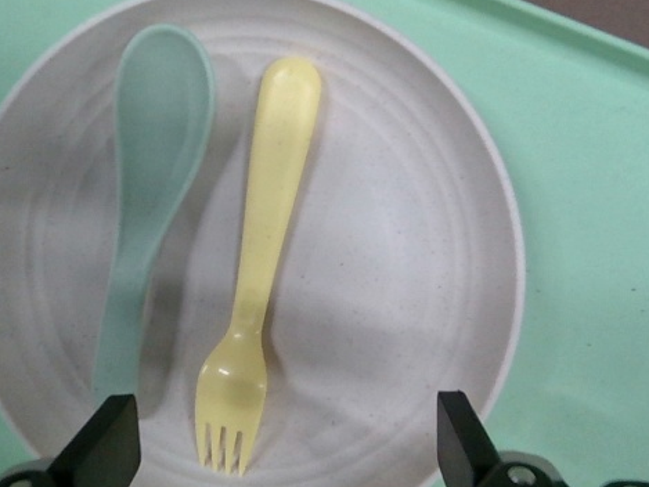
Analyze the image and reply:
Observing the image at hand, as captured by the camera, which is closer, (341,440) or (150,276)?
(150,276)

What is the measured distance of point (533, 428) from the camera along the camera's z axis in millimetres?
208

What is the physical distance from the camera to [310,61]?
0.623 feet

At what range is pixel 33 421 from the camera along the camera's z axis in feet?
0.672

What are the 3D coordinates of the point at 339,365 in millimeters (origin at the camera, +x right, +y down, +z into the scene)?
(6, 47, 211)

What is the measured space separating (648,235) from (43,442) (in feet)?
0.784

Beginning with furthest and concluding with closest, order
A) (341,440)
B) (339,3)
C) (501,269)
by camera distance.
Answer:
(341,440) → (501,269) → (339,3)

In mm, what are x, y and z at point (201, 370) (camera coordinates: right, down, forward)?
(-46, 47, 202)

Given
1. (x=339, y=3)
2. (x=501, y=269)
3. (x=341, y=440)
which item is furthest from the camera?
(x=341, y=440)

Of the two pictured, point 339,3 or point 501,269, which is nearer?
point 339,3

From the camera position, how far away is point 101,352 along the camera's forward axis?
0.650 feet

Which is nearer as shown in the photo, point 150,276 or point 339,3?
point 339,3

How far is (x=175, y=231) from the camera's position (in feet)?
0.670

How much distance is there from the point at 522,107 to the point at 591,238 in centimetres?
5.5

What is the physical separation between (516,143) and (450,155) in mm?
25

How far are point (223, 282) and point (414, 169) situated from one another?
0.084m

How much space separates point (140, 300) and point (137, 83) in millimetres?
77

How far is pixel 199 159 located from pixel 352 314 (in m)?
0.082

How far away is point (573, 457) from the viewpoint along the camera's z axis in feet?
0.681

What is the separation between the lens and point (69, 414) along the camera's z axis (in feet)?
0.691

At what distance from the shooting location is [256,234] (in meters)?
0.195

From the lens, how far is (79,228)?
20.5 centimetres

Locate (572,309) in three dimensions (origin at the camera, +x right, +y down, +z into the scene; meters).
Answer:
(0.093, 0.024, 0.201)
